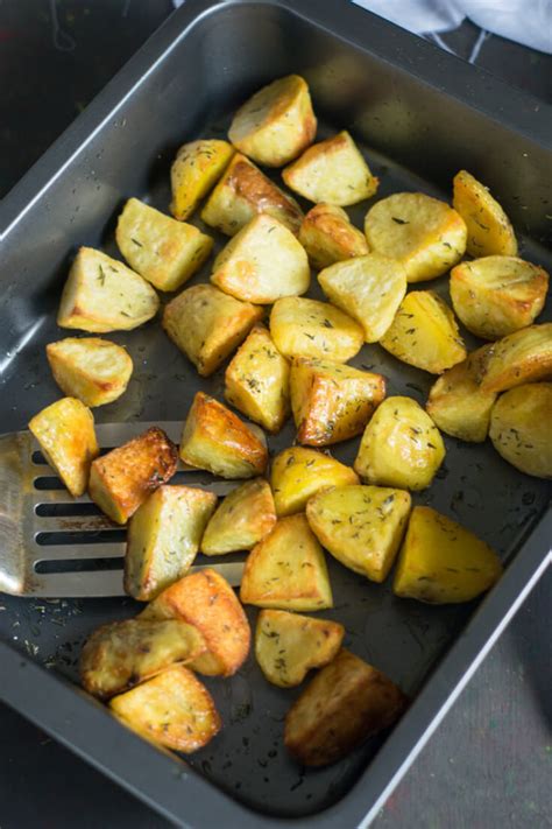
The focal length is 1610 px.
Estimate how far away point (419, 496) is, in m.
0.670
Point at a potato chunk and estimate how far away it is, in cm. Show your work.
Location: (340, 710)
Opposite edges: (289, 751), (387, 676)
Size in the image = sqrt((387 - 289)**2 + (751 - 676)**2) = 123 px
Real size ~ 4.6 cm
Depth = focal length * real size / size in the image = 1610 * 4.6 / 123 = 60.2 cm
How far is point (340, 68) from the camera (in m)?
0.740
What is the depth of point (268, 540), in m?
0.644
